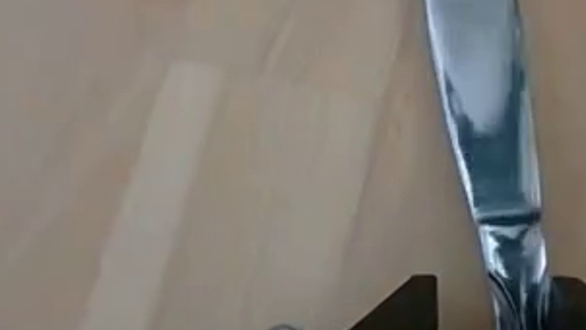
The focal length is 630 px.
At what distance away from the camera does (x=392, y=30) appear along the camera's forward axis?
13.1 cm

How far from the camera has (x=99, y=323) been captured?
4.89 inches

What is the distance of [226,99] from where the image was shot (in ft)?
0.44

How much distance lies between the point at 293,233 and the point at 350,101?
2.9cm

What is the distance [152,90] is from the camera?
0.14 m

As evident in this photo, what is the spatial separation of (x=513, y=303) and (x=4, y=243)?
0.10 metres

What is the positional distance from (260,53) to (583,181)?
0.231ft

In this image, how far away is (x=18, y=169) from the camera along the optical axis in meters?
0.14

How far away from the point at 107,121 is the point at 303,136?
0.133 ft

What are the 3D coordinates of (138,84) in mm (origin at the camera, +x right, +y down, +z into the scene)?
(-31, -16, 139)

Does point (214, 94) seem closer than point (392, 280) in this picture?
No

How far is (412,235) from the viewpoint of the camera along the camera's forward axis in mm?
116

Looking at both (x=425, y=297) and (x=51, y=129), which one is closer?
(x=425, y=297)

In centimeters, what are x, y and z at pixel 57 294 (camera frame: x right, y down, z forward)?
(-4.4, 2.5, 12.8)

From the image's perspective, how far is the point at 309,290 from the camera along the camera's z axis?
11.7 centimetres

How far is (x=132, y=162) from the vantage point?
133 millimetres

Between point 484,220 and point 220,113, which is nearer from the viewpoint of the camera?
point 484,220
